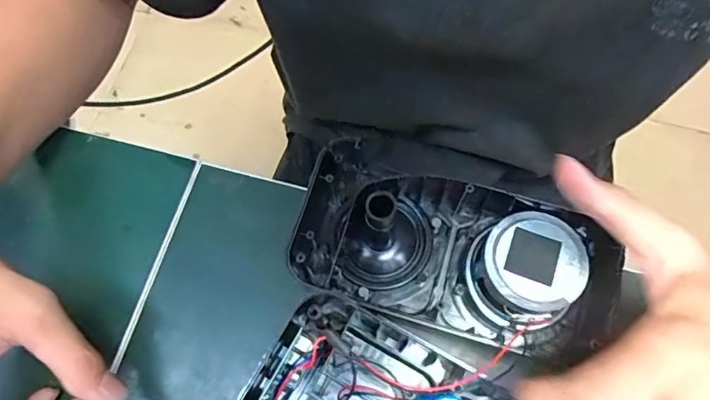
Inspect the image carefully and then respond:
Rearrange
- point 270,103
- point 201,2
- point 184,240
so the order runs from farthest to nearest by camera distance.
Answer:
point 270,103 → point 201,2 → point 184,240

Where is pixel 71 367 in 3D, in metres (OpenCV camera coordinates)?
(-0.139, 0.082, 0.247)

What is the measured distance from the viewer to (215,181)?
34.2 centimetres

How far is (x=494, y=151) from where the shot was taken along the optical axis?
438mm

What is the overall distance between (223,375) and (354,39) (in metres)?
0.245

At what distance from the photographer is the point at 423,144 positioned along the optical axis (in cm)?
45.7

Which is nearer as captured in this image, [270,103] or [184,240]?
[184,240]

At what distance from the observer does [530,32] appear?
0.309 metres

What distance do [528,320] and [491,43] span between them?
0.570 feet

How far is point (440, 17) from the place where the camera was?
1.028 feet

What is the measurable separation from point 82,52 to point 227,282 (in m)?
0.185

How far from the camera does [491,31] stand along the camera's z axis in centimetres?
31.0

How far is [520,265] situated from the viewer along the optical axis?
10.50 inches

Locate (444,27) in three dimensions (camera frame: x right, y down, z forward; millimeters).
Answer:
(57, -110, 322)

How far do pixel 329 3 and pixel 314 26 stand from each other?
0.028 m

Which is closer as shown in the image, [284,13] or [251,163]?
[284,13]

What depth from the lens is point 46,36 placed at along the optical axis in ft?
1.029

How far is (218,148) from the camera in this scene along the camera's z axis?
126.3 cm

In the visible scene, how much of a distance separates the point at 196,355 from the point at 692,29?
33.6cm

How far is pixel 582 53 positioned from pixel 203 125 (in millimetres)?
1069

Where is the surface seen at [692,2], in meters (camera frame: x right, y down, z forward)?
(0.177, -0.104, 0.264)

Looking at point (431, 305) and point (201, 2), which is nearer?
point (431, 305)

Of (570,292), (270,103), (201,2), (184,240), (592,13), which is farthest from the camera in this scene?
(270,103)
